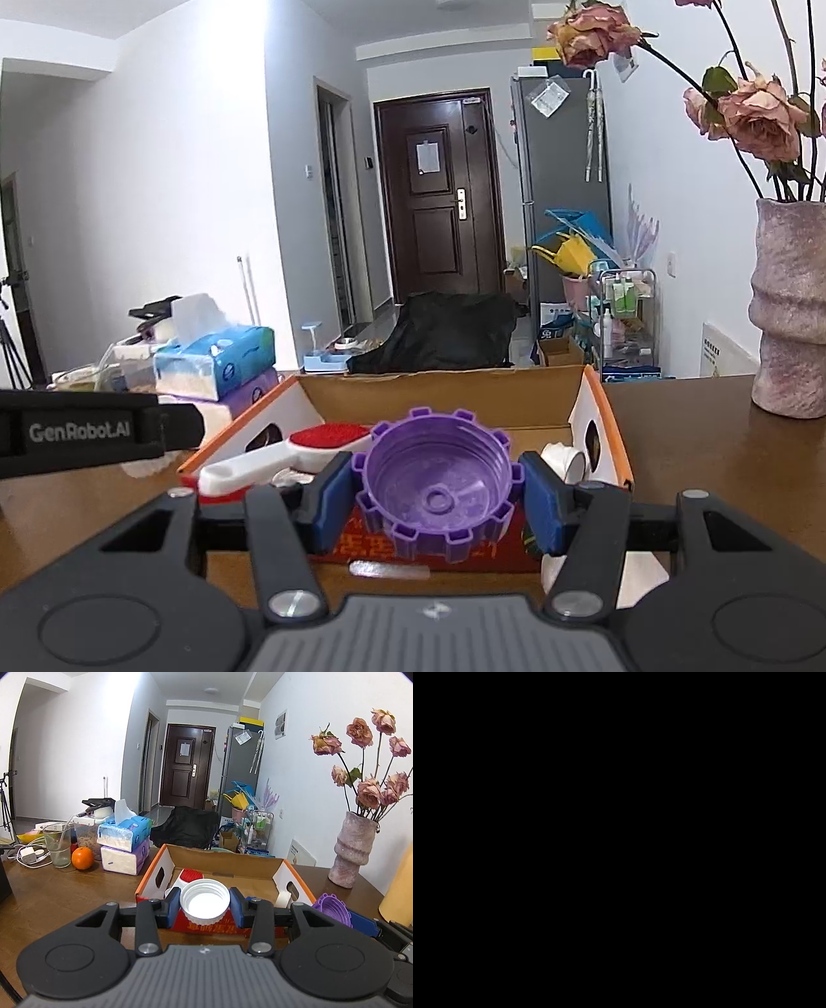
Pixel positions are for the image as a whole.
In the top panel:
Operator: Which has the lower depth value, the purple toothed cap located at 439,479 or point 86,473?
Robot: Looks like the purple toothed cap located at 439,479.
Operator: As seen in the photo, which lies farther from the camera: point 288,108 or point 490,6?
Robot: Point 490,6 is further.
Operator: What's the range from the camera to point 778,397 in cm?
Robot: 43cm or so.
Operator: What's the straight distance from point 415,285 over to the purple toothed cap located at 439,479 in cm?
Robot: I'd say 495cm.
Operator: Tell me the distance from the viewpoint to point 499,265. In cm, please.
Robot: Its depth is about 482cm.
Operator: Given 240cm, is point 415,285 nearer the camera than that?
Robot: No.
